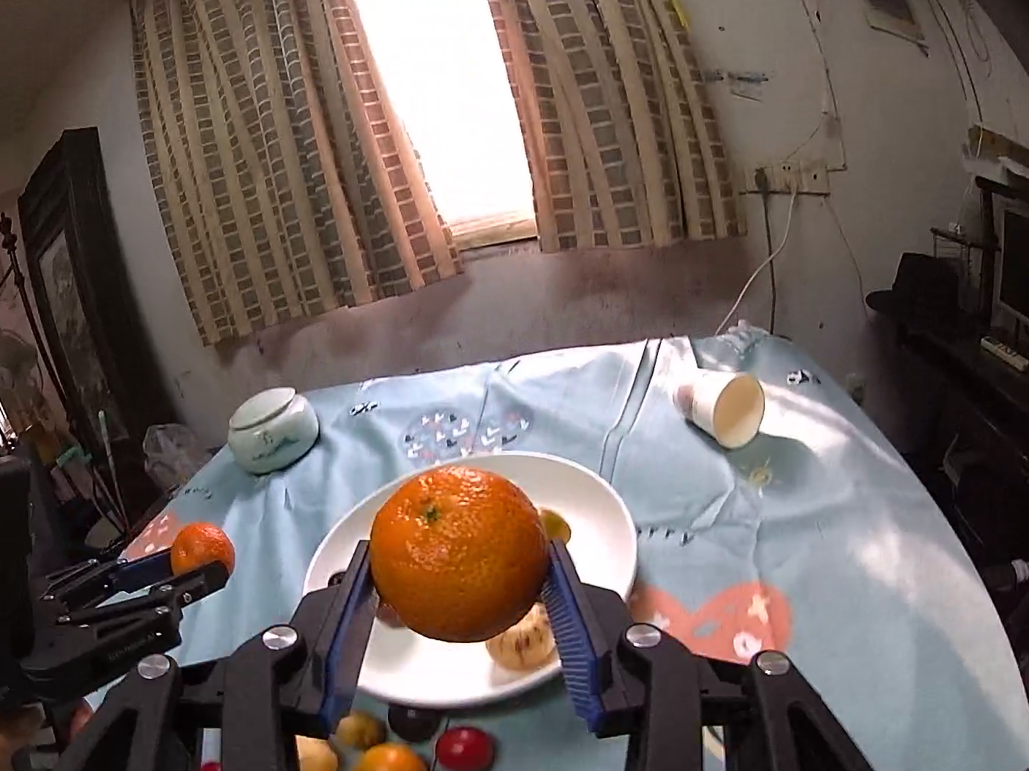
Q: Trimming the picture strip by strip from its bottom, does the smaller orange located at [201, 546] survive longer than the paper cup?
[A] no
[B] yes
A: [A]
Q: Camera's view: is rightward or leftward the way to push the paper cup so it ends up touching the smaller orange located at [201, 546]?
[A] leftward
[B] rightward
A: [A]
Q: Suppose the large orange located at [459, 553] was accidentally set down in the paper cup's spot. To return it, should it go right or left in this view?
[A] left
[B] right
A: [A]
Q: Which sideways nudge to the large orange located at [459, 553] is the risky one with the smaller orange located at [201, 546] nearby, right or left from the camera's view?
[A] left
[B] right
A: [A]
